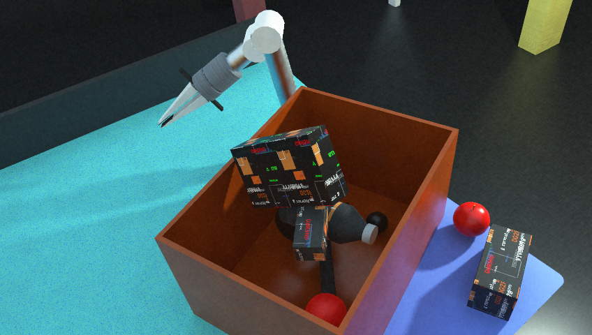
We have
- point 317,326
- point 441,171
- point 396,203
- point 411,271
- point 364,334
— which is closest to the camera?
point 317,326

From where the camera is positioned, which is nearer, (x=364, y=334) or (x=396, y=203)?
(x=364, y=334)

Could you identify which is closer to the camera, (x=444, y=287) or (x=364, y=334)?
(x=364, y=334)

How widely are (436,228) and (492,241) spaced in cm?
12.5

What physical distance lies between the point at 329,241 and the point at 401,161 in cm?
19.8

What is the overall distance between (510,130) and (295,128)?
4.808ft

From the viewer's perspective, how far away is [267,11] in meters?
0.874

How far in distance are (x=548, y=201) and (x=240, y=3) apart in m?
1.922

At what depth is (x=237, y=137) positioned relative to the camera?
1159mm

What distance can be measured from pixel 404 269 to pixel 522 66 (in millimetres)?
1989

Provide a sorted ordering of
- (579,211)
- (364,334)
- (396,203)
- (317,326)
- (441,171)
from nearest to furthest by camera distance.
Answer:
(317,326) → (364,334) → (441,171) → (396,203) → (579,211)

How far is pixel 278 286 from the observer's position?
85.1 centimetres

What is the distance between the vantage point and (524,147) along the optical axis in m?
1.977

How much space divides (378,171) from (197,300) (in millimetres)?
414

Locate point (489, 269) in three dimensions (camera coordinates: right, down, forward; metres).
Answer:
(0.305, 0.160, 0.754)

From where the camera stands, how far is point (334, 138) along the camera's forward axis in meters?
0.939

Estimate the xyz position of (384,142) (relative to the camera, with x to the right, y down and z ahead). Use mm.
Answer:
(161, -45, 872)

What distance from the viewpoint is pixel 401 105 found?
2.258 m

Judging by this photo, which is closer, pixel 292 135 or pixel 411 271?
pixel 292 135

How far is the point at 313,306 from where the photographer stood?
2.359 feet

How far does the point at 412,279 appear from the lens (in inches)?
32.90

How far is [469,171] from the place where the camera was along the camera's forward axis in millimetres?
1917

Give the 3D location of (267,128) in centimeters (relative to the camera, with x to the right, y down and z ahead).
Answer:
(-4.9, -6.7, 83.3)
